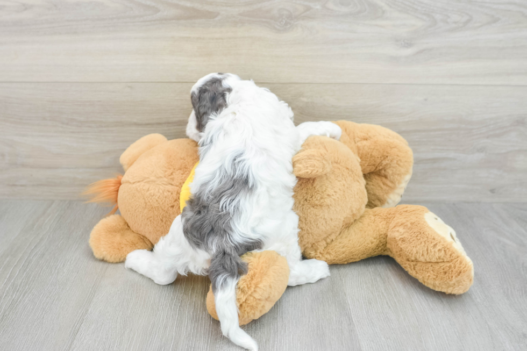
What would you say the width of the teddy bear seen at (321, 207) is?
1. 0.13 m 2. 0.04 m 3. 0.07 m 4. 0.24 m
4. 0.24 m
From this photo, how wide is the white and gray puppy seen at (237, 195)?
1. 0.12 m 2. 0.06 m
1. 0.12 m
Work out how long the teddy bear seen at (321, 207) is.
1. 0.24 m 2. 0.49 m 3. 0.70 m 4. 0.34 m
2. 0.49 m
